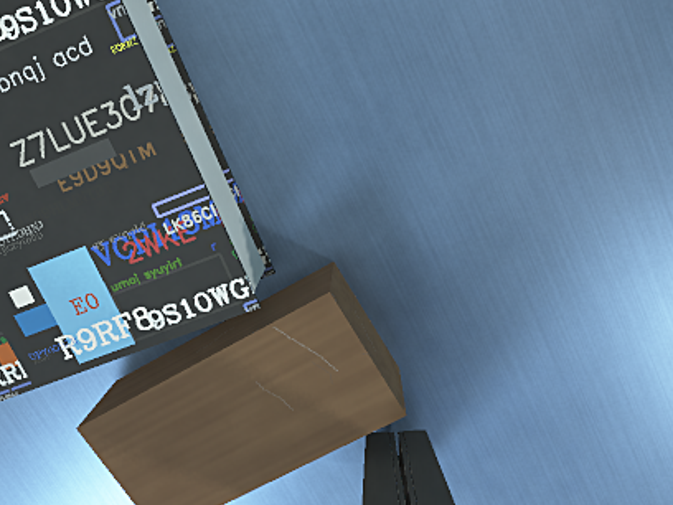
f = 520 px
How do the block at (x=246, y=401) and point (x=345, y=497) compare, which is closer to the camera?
The block at (x=246, y=401)
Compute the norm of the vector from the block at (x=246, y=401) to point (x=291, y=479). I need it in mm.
Around 40 millimetres
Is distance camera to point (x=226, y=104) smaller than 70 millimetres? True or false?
False
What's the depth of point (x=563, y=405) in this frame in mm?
Around 130 millimetres
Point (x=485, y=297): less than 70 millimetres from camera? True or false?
False
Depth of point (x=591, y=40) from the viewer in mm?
Around 104 millimetres
